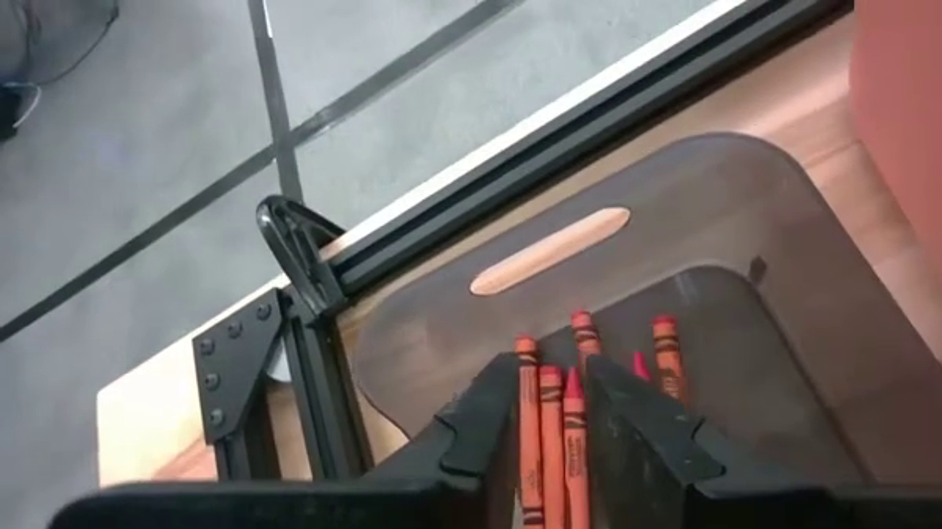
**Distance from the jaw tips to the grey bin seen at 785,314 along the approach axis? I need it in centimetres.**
Around 7.7 centimetres.

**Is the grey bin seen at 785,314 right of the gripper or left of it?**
Right.

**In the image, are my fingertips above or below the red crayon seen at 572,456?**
Above.

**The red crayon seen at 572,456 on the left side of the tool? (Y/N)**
N.

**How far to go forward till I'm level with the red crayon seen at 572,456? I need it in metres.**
Around 0.062 metres.

